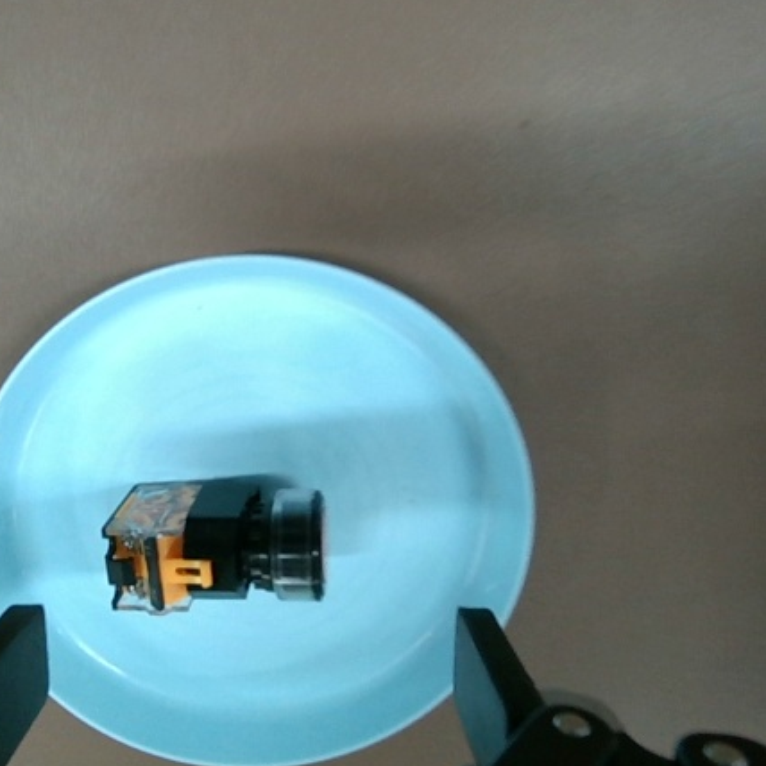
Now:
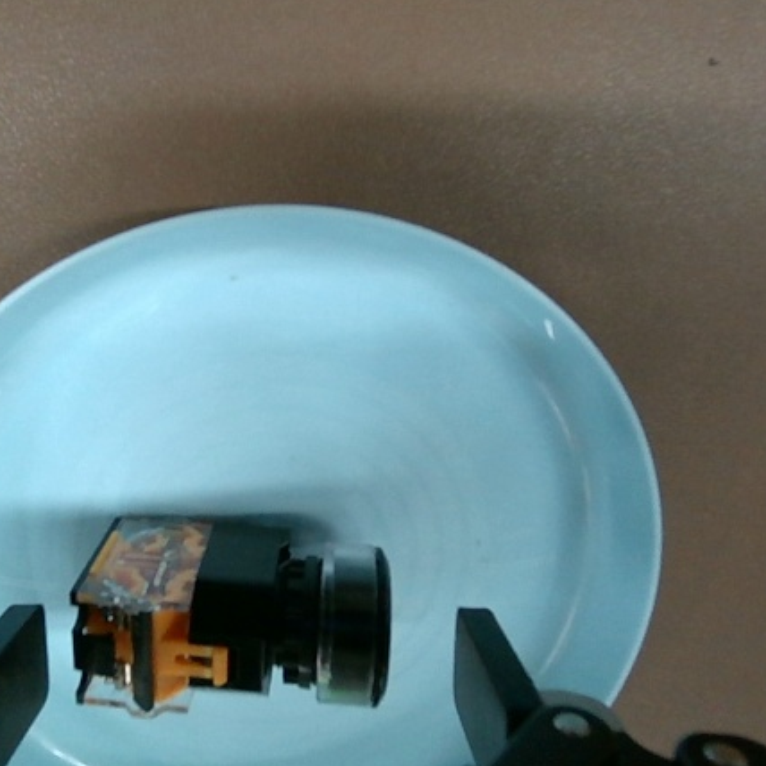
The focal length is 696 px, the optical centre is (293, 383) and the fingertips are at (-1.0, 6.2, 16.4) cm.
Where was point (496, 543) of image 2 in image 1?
[418, 488]
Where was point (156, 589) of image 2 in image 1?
[160, 525]
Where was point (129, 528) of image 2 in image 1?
[144, 491]
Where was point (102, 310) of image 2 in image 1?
[111, 338]
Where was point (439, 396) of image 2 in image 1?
[360, 381]
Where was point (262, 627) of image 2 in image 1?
[232, 545]
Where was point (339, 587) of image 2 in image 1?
[284, 517]
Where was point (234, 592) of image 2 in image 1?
[212, 524]
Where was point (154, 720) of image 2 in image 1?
[166, 617]
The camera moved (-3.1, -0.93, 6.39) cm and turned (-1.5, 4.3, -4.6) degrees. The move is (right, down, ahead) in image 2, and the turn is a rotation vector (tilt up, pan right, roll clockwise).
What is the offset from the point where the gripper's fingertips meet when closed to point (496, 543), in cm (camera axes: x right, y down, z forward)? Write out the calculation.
In image 1: (418, 488)
Lens distortion: small
Corrected for the turn = (418, 488) rotated by (1.5, -4.3, 4.6) degrees = (356, 476)
Parallax in x = 356 - 496 = -140 px
Pixels from centre = 356 - 293 = 63 px
Depth = (focal length * move right - pixels from centre * move ahead) / parallax = (696 * (-3.1) - 63 * 6.39) / (-140) = (-2157.6 - 402.57) / (-140) = -2560.17 / (-140) = 18.3 cm
Right of the camera = (x - centre x) * depth / focal length = (496 - 293) * 18.3 / 696 = 5.3 cm
Down from the camera = (y - centre y) * depth / focal length = (543 - 383) * 18.3 / 696 = 4.2 cm
Offset = (right, down, depth) - fingertips = (5.3, 4.2, 18.3) - (-1.0, 6.2, 16.4) = (6.3, -2.0, 1.9) cm
Between the fingers? no
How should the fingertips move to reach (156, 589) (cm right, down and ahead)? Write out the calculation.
In image 1: (160, 525)
Lens distortion: small
Corrected for the turn = (160, 525) rotated by (1.5, -4.3, 4.6) degrees = (95, 495)
Parallax in y = 495 - 589 = -94 px
Pixels from centre = 495 - 383 = 112 px
Depth = (focal length * move down - pixels from centre * move ahead) / parallax = (696 * (-0.93) - 112 * 6.39) / (-94) = (-647.28 - 715.68) / (-94) = -1362.96 / (-94) = 14.5 cm
Right of the camera = (x - centre x) * depth / focal length = (156 - 293) * 14.5 / 696 = -2.9 cm
Down from the camera = (y - centre y) * depth / focal length = (589 - 383) * 14.5 / 696 = 4.3 cm
Offset = (right, down, depth) - fingertips = (-2.9, 4.3, 14.5) - (-1.0, 6.2, 16.4) = (-1.9, -1.9, -1.9) cm
Between the fingers? no
